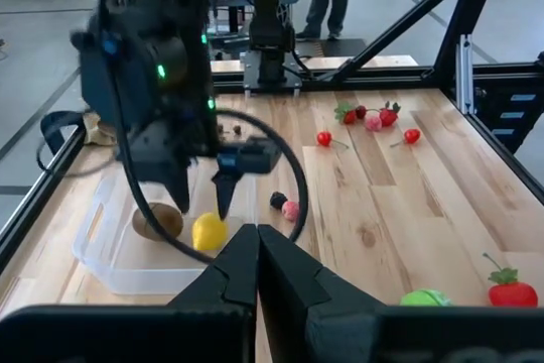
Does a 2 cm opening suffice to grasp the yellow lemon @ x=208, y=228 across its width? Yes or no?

No

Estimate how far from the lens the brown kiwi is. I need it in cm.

About 42.1 cm

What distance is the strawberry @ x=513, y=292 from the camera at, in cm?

About 32.9 cm

